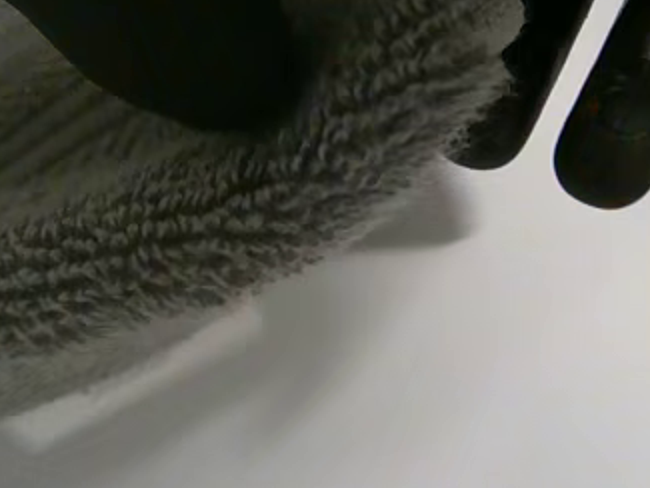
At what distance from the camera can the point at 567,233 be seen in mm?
345

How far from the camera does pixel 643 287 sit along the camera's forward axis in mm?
368

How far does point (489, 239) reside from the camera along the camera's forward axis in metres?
0.32

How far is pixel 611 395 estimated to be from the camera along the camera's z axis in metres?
0.33

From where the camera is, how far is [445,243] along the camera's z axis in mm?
303

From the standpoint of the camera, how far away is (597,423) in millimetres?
322

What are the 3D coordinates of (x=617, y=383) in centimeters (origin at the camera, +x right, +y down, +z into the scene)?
(12.5, 5.9, 33.6)

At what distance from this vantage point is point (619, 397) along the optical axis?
33.4 centimetres

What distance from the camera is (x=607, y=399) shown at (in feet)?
1.08

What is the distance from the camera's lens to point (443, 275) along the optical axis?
0.30 metres
